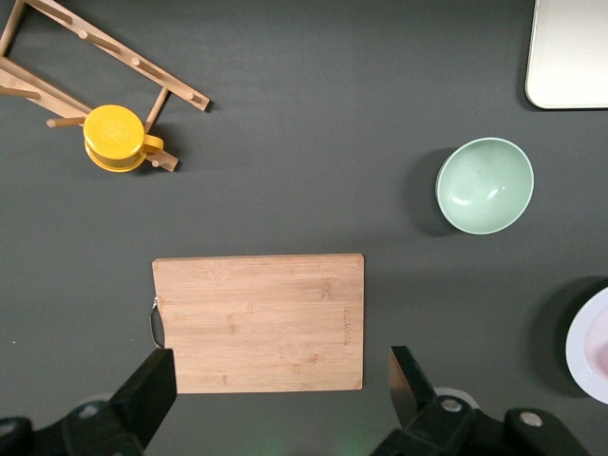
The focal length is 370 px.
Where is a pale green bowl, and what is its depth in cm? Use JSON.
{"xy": [486, 180], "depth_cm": 54.5}
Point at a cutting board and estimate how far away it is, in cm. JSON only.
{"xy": [254, 323], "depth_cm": 59.5}
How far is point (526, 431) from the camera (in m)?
0.09
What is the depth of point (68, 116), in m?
0.48
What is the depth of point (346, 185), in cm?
55.9
